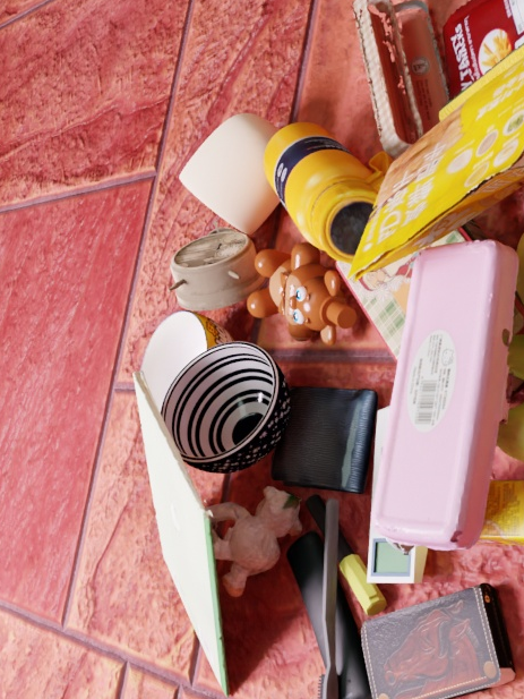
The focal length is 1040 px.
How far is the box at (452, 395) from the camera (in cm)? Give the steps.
Opposite edges: (478, 240), (421, 546)
Real span parallel to the image plane ~ 20.8 cm
Apparent span = sqrt((478 - 421)**2 + (546 - 240)**2) = 311 px
Distance = focal length * real span / apparent span = 1040 * 20.8 / 311 = 69.6 cm
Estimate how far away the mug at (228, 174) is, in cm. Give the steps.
Opposite edges: (275, 126), (212, 211)
Real span parallel to the image plane ~ 10.7 cm
Apparent span = sqrt((275 - 212)**2 + (211 - 126)**2) = 106 px
Distance = focal length * real span / apparent span = 1040 * 10.7 / 106 = 105.0 cm
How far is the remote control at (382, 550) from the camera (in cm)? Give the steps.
Opposite edges: (391, 407), (381, 584)
Real span parallel to the image plane ~ 14.0 cm
Apparent span = sqrt((391 - 381)**2 + (584 - 407)**2) = 177 px
Distance = focal length * real span / apparent span = 1040 * 14.0 / 177 = 82.3 cm
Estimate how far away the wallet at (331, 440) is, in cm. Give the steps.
Opposite edges: (273, 452), (373, 452)
Real span parallel to the image plane ~ 8.7 cm
Apparent span = 373 - 273 = 100 px
Distance = focal length * real span / apparent span = 1040 * 8.7 / 100 = 90.5 cm
